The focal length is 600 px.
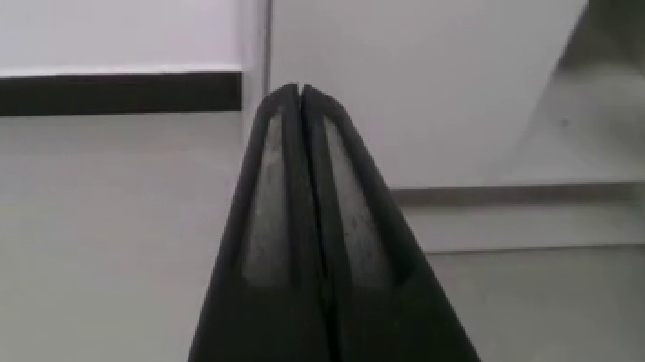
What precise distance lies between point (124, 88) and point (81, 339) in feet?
0.962

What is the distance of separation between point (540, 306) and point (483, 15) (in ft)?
1.127

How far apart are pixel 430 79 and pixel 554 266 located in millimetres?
318

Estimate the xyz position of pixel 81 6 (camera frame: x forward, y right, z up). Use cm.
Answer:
(60.2, -26.0, 18.7)

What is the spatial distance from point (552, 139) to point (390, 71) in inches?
9.13

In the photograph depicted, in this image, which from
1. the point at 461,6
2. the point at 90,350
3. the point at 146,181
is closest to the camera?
the point at 461,6

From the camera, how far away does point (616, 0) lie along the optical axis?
685 mm

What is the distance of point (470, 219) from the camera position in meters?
0.665

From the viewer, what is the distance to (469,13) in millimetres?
412

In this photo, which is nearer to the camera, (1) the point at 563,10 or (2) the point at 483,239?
(1) the point at 563,10

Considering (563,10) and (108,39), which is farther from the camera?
(108,39)

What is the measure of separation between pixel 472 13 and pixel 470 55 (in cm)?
3.7

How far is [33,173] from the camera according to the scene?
64.6cm

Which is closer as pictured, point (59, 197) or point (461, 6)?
point (461, 6)

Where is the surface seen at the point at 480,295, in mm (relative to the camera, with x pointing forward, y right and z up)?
(636, 155, -114)

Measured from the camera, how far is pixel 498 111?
492 millimetres

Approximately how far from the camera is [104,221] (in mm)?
623

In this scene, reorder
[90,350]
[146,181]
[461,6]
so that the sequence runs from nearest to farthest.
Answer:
[461,6]
[90,350]
[146,181]

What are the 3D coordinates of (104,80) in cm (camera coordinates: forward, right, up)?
(67.1, -25.8, 11.7)

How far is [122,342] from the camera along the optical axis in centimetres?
55.0

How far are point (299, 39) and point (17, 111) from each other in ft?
1.474

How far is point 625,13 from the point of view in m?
0.674

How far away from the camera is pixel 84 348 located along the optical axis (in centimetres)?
54.3
